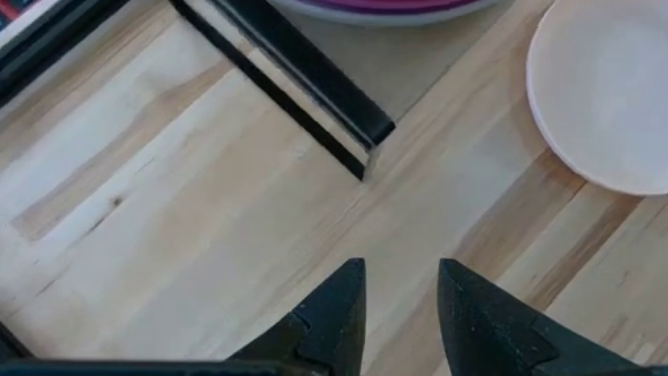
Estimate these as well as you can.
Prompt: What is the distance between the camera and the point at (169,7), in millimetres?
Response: 354

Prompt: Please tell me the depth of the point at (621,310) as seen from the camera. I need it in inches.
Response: 12.7

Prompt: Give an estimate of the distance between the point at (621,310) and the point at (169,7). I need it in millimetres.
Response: 437

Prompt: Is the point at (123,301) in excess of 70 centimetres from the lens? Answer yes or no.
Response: No

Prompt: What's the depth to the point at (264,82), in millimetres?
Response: 344

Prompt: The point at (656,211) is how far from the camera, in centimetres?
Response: 33.2

